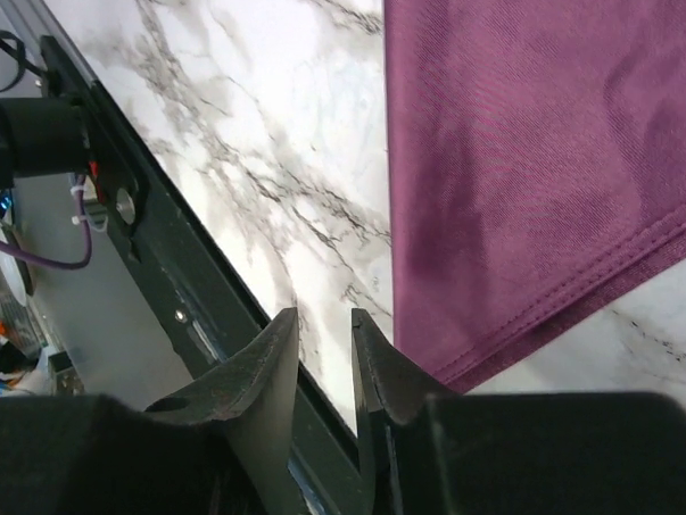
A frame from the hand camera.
The surface at (205, 58) has a depth from the camera of 0.248m.
The segment joining the surface at (67, 184) and the surface at (205, 58) has a length of 0.325m.
The photo places the surface at (538, 174) at a depth of 0.139m.
The surface at (67, 184) sits 0.482m from the camera.
Between the surface at (366, 114) and the surface at (122, 359), the one closer to the camera is the surface at (366, 114).
The depth of the surface at (114, 184) is 0.371m.
In this image, the depth of the surface at (258, 329) is roughly 0.289m.
